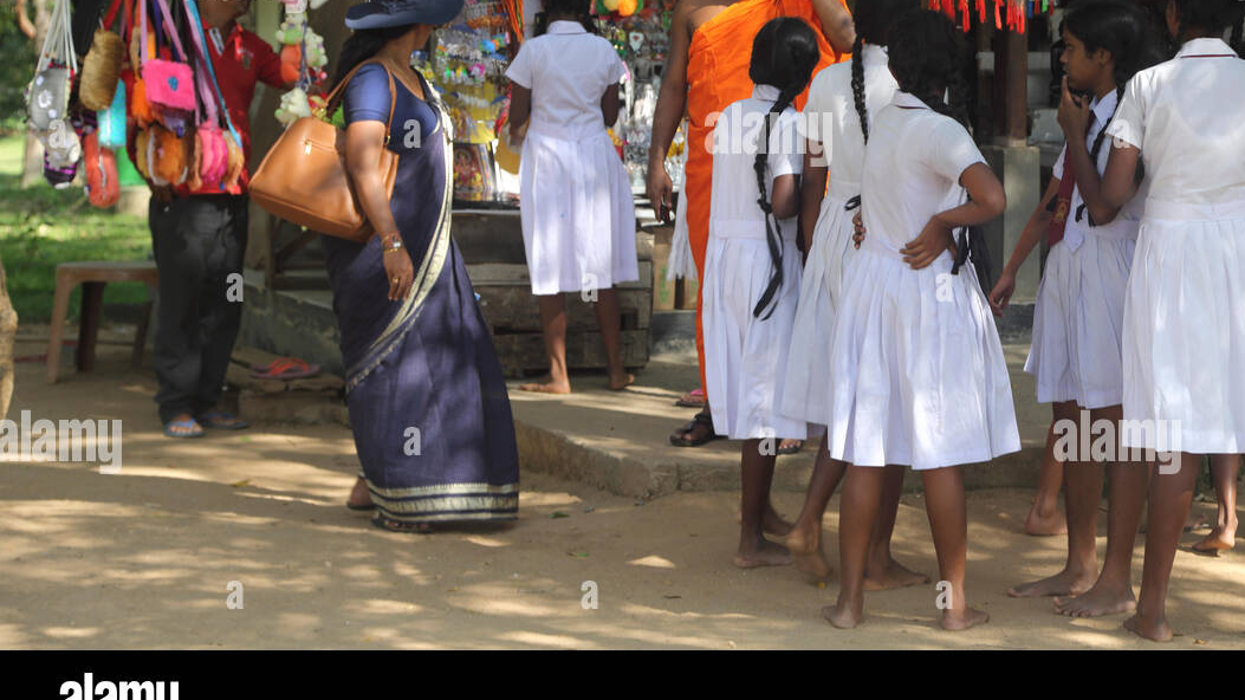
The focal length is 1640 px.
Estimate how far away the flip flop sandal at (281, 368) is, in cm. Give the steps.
Edges: (251, 369), (320, 368)
True span ≈ 32.4 cm
Span in the image = sqrt((320 - 251)^2 + (369 - 368)^2) = 69 px
Depth = focal length * true span / span in the image = 1640 * 32.4 / 69 = 770.1 cm
